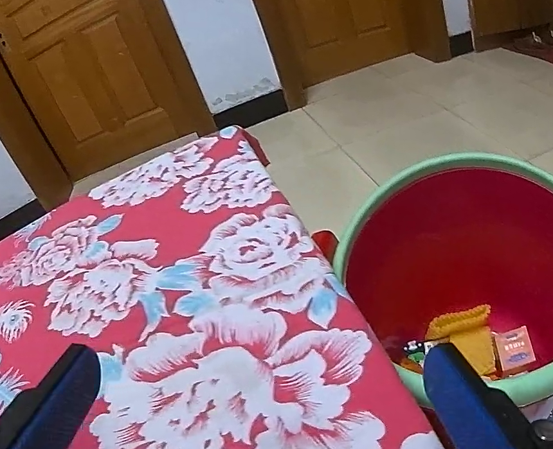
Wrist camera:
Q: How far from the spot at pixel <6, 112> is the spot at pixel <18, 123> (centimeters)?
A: around 10.1 centimeters
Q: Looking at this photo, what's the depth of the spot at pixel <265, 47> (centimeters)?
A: around 166.6 centimeters
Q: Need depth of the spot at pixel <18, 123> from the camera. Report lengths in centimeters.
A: around 161.9 centimeters
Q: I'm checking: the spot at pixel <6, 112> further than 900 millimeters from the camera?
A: yes
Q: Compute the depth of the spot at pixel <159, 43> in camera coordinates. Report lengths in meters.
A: around 1.528 meters
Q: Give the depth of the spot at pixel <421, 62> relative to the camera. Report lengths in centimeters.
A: around 195.3 centimeters
